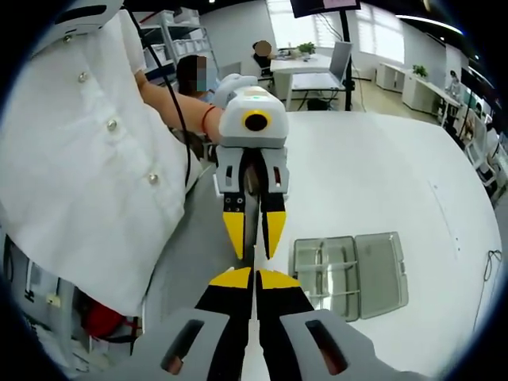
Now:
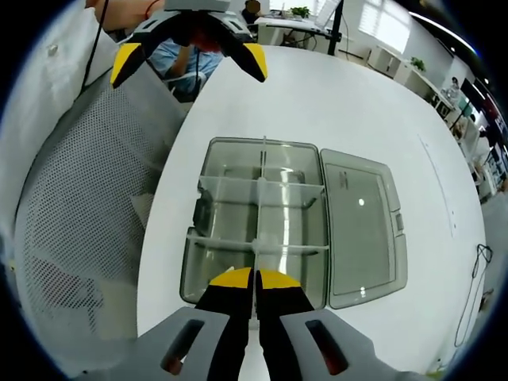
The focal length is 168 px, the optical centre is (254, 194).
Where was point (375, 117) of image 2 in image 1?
[391, 178]
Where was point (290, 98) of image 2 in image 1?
[329, 183]
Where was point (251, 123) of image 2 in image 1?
[307, 213]
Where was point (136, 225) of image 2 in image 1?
hidden
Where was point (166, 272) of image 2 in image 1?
hidden
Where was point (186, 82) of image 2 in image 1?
hidden
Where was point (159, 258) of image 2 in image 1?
hidden
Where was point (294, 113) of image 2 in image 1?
[333, 198]
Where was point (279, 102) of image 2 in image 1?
[322, 189]
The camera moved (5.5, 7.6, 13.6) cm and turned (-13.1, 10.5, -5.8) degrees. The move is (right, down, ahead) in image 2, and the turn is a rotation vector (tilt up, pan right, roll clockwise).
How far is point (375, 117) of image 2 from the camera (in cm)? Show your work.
In image 1: (391, 178)
Lens distortion: too large to triangulate
Estimated depth ≈ 27.6 cm
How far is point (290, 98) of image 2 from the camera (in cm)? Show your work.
In image 1: (329, 183)
Lens distortion: too large to triangulate
Estimated depth ≈ 27.9 cm
